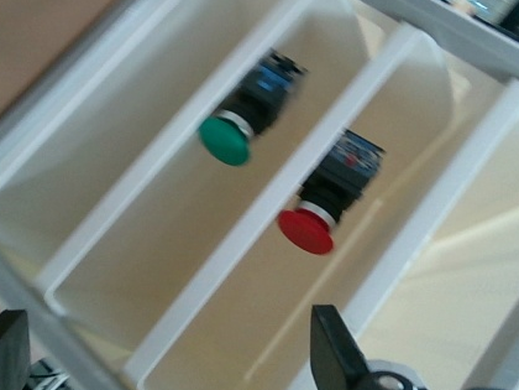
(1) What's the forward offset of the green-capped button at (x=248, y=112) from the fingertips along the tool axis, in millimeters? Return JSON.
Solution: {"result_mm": 142}
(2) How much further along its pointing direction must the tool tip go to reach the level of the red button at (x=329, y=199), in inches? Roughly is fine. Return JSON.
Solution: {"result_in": 5}
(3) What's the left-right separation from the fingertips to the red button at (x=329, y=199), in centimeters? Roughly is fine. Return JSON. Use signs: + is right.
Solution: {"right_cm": 9}
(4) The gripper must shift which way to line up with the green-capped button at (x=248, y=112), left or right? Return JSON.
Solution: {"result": "right"}
